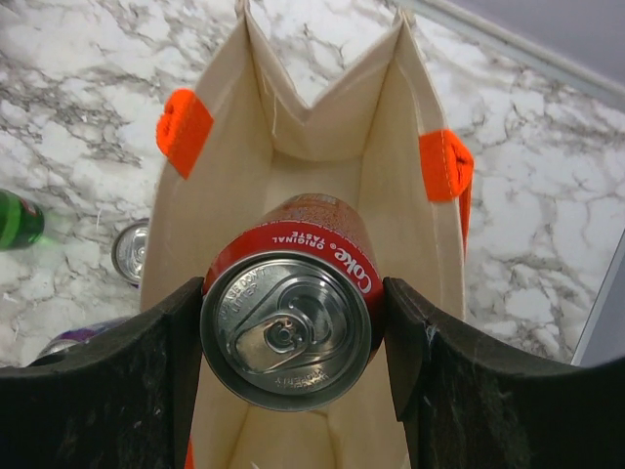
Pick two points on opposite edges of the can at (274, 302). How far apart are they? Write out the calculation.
Real size ~ 5.6 cm
Edges: (204, 302), (382, 302)
Size in pixels = 382 - 204 = 178 px
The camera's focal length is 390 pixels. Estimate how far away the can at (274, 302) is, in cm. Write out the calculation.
Distance = focal length * real size / size in pixels = 390 * 5.6 / 178 = 12.3 cm
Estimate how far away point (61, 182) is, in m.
0.445
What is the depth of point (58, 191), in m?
0.444
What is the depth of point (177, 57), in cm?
46.3
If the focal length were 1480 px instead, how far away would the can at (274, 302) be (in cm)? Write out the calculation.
Distance = focal length * real size / size in pixels = 1480 * 5.6 / 178 = 46.6 cm
